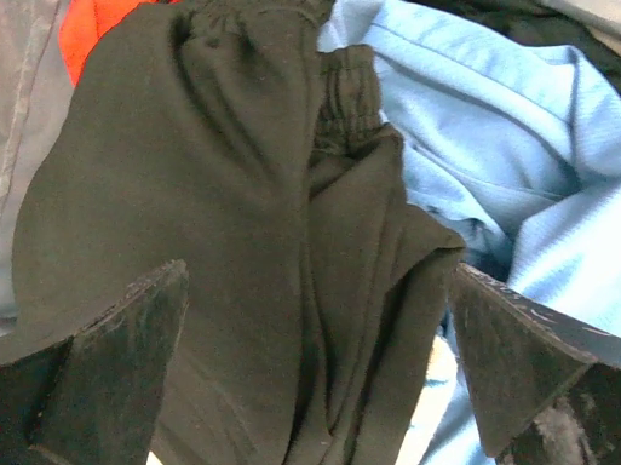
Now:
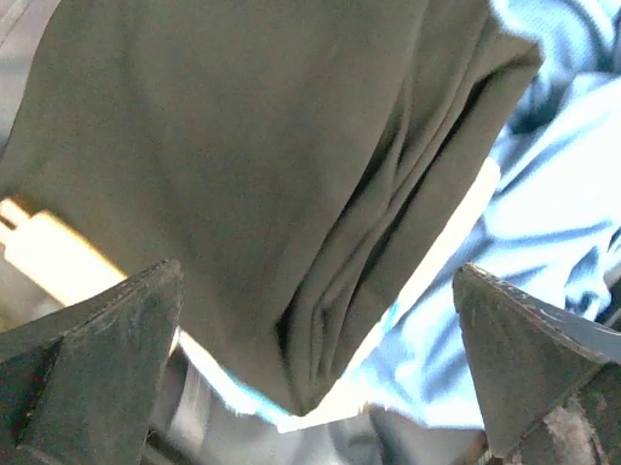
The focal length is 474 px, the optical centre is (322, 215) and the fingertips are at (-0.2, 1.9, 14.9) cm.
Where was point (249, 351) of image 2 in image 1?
out of view
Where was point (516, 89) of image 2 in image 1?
[445, 276]
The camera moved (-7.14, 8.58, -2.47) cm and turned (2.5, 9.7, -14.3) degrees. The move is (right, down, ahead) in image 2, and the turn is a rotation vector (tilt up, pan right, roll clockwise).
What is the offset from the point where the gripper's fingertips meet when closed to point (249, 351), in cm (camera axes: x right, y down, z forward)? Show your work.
Match in image 1: out of view, so can't triangulate
Depth by eye ~ 21.8 cm
Right of the camera = (x - centre x) * depth / focal length = (249 - 322) * 21.8 / 474 = -3.4 cm
Down from the camera = (y - centre y) * depth / focal length = (351 - 215) * 21.8 / 474 = 6.3 cm
Offset = (right, down, depth) - fingertips = (-3.4, 6.3, 21.8) - (-0.2, 1.9, 14.9) = (-3.2, 4.4, 6.9) cm
Between the fingers? no
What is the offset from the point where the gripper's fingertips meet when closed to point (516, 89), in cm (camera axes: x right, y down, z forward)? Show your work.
Match in image 1: (445, 276)
Lens distortion: small
With the camera's turn undone = (445, 276) rotated by (-2.5, -9.7, 14.3) degrees = (343, 313)
Disparity in y = 313 - 89 = 224 px
Pixels from centre = 313 - 215 = 98 px
Depth = (focal length * move down - pixels from centre * move ahead) / disparity = (474 * 8.58 - 98 * (-2.47)) / 224 = (4066.92 - (-242.06)) / 224 = 4308.98 / 224 = 19.2 cm
Right of the camera = (x - centre x) * depth / focal length = (516 - 322) * 19.2 / 474 = 7.9 cm
Down from the camera = (y - centre y) * depth / focal length = (89 - 215) * 19.2 / 474 = -5.1 cm
Offset = (right, down, depth) - fingertips = (7.9, -5.1, 19.2) - (-0.2, 1.9, 14.9) = (8.1, -7.0, 4.3) cm
Between the fingers? no
